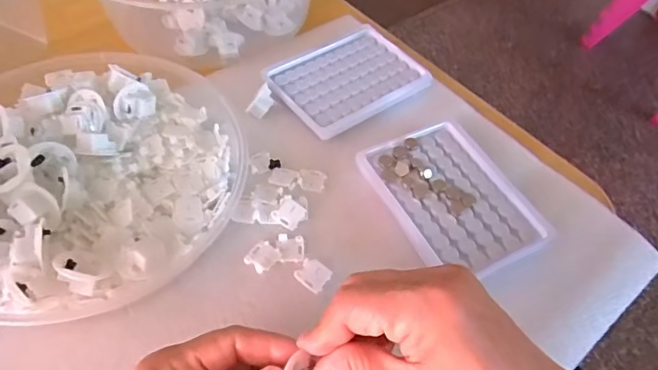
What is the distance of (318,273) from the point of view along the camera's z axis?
33.2 centimetres

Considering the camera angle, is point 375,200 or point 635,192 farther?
point 635,192

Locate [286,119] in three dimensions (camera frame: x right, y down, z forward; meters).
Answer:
(-0.037, -0.058, 0.422)

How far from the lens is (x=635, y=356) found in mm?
1064

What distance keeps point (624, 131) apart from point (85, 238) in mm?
1628

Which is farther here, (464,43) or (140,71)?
(464,43)

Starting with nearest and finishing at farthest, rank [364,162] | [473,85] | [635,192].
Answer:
[364,162], [635,192], [473,85]

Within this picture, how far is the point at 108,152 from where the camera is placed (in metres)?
0.35

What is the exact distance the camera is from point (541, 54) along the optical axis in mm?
1754

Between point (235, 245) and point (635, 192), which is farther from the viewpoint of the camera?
point (635, 192)

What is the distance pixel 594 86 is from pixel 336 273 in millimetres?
1669

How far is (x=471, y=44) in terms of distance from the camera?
1758mm

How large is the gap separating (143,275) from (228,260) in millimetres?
58

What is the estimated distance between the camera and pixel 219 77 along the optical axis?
1.490 ft

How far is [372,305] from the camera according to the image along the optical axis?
0.20 m

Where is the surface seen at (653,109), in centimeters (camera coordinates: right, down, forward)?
(105.7, -24.6, 157.1)

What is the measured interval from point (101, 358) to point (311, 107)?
247 mm

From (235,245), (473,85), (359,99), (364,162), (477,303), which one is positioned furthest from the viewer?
(473,85)

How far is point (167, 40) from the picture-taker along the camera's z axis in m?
0.49

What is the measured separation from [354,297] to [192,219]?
164mm

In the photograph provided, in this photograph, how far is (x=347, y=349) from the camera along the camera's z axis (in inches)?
8.76

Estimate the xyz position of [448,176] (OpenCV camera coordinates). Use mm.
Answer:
(94, -7, 379)

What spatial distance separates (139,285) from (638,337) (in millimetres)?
1174
